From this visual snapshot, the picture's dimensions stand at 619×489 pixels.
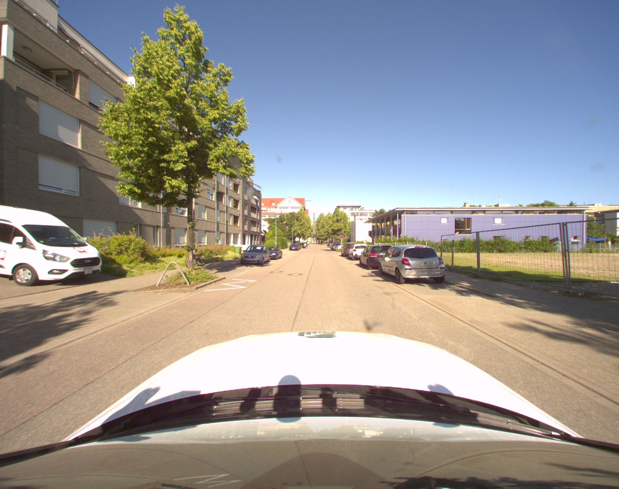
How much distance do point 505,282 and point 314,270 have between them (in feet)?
28.2

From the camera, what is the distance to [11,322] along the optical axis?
4528 millimetres

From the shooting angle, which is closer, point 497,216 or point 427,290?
point 427,290

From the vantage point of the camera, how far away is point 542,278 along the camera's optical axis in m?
9.19

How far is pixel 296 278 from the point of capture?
10.6 m

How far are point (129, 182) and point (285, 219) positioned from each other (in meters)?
67.5

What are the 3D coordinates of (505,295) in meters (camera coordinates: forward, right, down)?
(6.34, 5.24, 1.41)

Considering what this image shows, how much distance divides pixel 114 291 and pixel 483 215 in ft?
152

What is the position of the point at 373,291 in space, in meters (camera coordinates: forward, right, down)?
(7.46, 1.92, 1.55)

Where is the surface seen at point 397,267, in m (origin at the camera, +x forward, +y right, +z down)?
(8.95, 3.24, 0.94)

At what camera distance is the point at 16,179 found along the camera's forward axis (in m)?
11.0

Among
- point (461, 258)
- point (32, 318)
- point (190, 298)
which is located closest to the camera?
point (32, 318)

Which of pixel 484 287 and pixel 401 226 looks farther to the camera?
pixel 401 226

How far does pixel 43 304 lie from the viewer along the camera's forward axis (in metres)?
5.75

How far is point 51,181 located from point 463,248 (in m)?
36.8

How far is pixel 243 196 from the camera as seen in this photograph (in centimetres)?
4290

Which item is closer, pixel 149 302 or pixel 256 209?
pixel 149 302

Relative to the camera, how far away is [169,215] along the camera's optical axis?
73.0 ft

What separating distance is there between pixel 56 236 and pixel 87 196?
7.15 meters

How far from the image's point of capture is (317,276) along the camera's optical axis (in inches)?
431

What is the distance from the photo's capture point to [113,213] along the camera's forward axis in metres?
16.2

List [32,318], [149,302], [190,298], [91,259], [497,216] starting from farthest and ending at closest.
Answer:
[497,216]
[91,259]
[190,298]
[149,302]
[32,318]

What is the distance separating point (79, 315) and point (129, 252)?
9399mm
